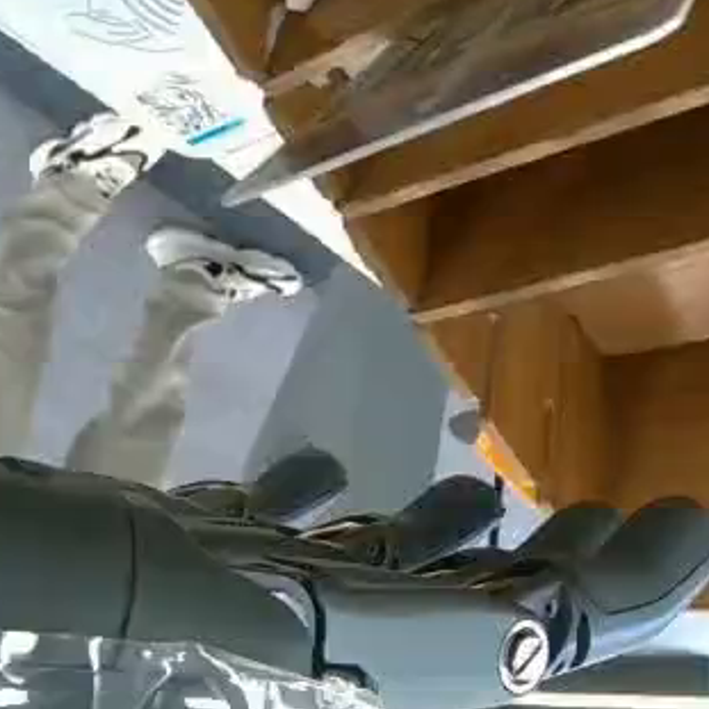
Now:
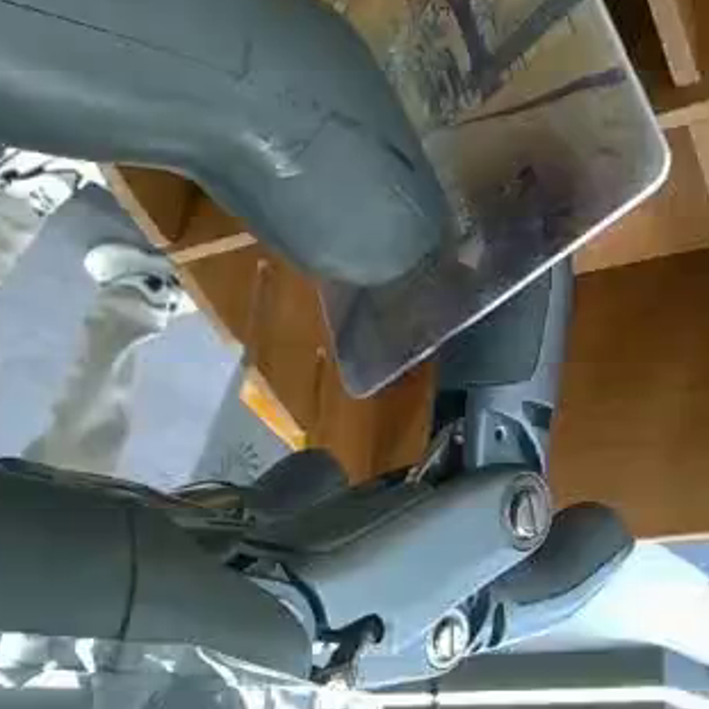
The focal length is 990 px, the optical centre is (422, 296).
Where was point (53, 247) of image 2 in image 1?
[117, 229]
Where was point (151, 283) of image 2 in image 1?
[212, 269]
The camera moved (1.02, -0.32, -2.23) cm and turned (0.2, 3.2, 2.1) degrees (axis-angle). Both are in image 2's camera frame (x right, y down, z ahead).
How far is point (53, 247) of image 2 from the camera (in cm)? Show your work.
Same point in image 1: (117, 229)
Lens distortion: small
Without the rotation = (117, 229) rotated by (-0.2, -3.2, -2.1) degrees = (53, 244)
Disparity in y = 244 - 247 = -3 px, too small to triangulate
Estimated depth ~ 185.5 cm
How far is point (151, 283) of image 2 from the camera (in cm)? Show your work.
Same point in image 1: (212, 269)
Lens distortion: small
Without the rotation = (212, 269) rotated by (-0.2, -3.2, -2.1) degrees = (153, 281)
Disparity in x = 153 - 151 = 2 px, too small to triangulate
Estimated depth ~ 189.4 cm
